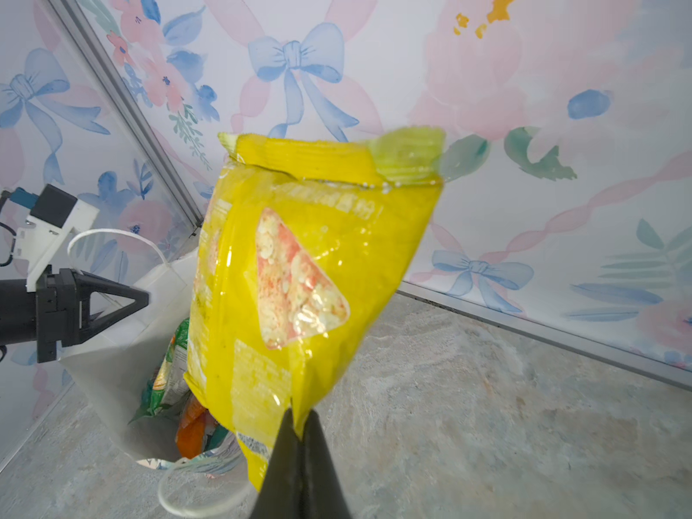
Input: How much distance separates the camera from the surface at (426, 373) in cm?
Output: 49.9
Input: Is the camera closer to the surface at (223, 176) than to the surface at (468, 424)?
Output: yep
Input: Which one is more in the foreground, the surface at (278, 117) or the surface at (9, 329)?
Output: surface at (9, 329)
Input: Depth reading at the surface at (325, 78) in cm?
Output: 38.4
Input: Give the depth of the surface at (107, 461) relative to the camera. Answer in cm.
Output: 43.1
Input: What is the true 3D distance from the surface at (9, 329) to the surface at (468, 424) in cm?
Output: 55.7
